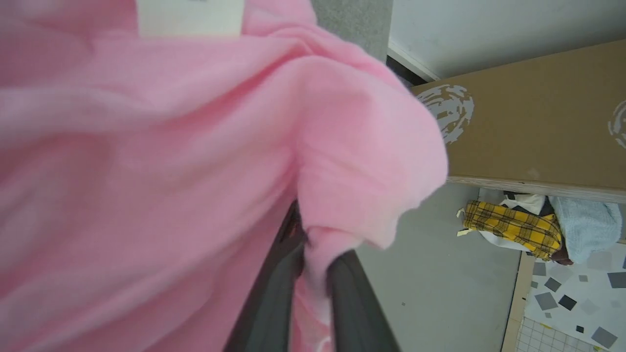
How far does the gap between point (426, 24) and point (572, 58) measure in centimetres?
25.9

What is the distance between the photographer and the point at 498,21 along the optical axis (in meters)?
0.448

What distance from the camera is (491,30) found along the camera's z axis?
1.553ft

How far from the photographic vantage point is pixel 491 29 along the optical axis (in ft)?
1.548

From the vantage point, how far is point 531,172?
0.358 meters

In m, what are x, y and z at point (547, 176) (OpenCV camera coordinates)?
(0.351, 0.000, 0.344)

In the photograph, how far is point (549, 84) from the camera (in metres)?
0.373

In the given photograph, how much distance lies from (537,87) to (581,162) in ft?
0.492

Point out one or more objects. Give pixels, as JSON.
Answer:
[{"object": "white label", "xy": [190, 17]}, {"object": "pink garment", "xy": [195, 146]}, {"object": "cardboard box", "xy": [538, 118]}, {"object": "yellow plaid cloth", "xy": [511, 228]}]

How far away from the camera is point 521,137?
0.378 m

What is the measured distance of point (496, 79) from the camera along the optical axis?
1.488 feet

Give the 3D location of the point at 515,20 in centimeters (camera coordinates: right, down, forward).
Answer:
(39.0, -29.7, 43.6)

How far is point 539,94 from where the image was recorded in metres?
0.381
